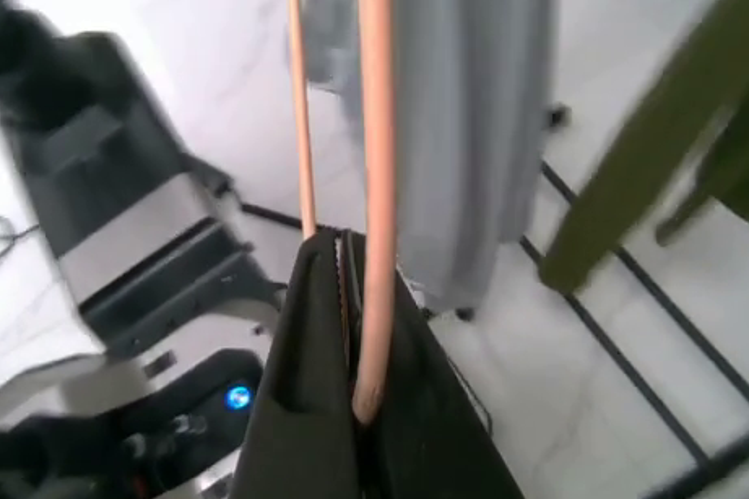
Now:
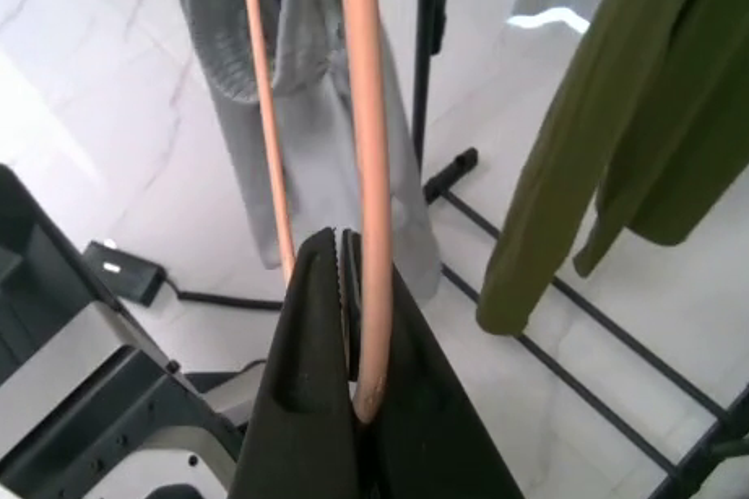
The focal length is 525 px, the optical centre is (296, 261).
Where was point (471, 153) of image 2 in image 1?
[565, 111]
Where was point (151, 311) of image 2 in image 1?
hidden
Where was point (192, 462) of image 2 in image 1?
[257, 331]
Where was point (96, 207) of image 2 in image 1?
[174, 109]
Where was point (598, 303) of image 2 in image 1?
[664, 285]
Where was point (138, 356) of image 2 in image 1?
[218, 231]
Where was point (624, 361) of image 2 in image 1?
[678, 346]
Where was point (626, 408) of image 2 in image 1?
[668, 392]
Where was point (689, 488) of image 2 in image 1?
[716, 474]
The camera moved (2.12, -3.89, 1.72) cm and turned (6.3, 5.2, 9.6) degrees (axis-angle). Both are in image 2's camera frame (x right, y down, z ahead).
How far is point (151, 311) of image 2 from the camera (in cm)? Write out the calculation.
Same point in image 1: hidden, so can't triangulate
Depth by eye ~ 120.3 cm
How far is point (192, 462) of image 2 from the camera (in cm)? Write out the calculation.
Same point in image 1: (257, 331)
Lens distortion: small
Corrected for the turn = (257, 331) rotated by (-6.3, -5.2, -9.6) degrees = (225, 401)
Disparity in y = 401 - 462 = -61 px
Pixels from centre = 401 - 261 = 140 px
Depth = (focal length * move down - pixels from centre * move ahead) / disparity = (525 * (-3.89) - 140 * 1.72) / (-61) = (-2042.25 - 240.8) / (-61) = -2283.05 / (-61) = 37.4 cm
